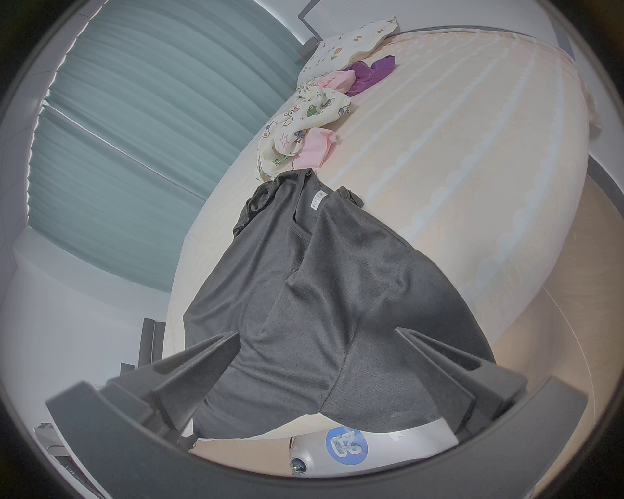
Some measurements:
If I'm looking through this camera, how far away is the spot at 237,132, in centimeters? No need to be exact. 122
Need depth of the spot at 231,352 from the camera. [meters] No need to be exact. 0.08
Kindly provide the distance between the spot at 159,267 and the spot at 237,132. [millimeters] 1906
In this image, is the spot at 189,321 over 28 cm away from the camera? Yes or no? yes
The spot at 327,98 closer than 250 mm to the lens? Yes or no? no
